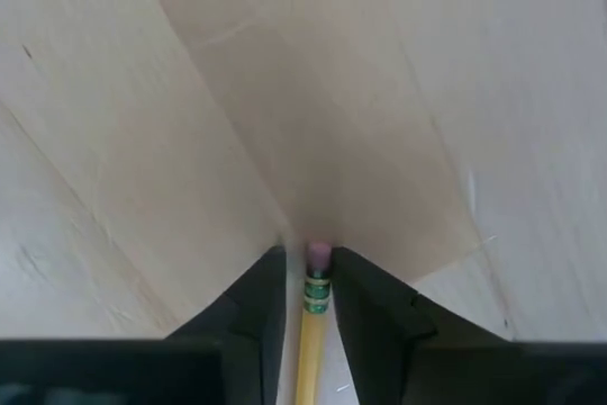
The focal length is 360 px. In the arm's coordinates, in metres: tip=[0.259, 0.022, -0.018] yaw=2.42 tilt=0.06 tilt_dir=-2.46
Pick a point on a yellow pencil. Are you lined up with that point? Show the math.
Yellow pencil: at (310, 327)
Going straight down, the gripper lands at: (312, 264)
Error right in the picture ≈ -0.001 m
Error up in the picture ≈ -0.019 m
Picture right, in the arm's axes = (cos(yaw), sin(yaw)) = (cos(2.42), sin(2.42)) = (-0.751, 0.661)
Picture up, in the arm's axes = (-sin(yaw), cos(yaw)) = (-0.661, -0.751)
Move = error right × picture right + error up × picture up = -0.001 × (-0.751, 0.661) + (-0.019) × (-0.661, -0.751) = (0.013, 0.014) m
Goal = tip + move = (0.259, 0.022) + (0.013, 0.014) = (0.272, 0.036) m
Length of the move = √(0.013² + 0.014²) = 0.019 m
Lined up (within 0.02 m)? 0.019 < 0.02, so yes
